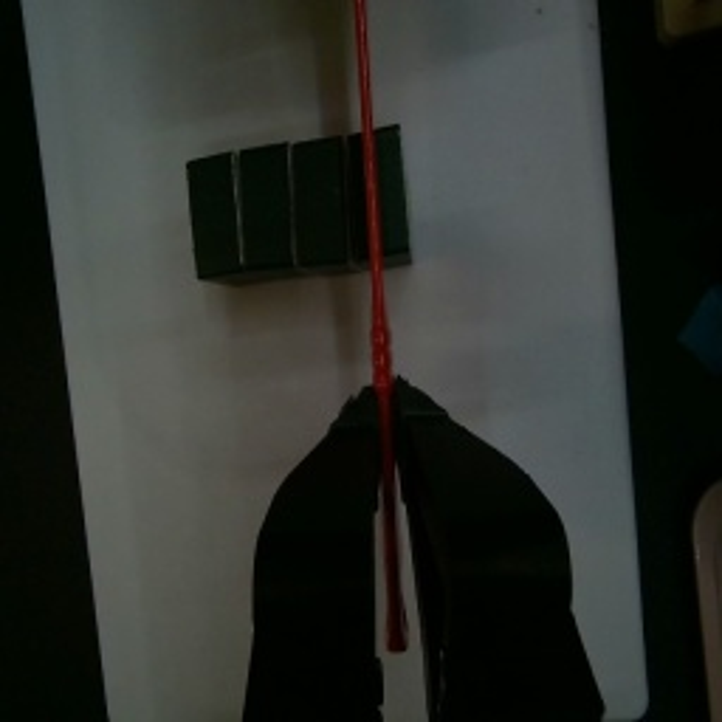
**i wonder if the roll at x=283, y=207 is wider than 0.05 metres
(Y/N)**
N

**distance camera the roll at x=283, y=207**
169 millimetres

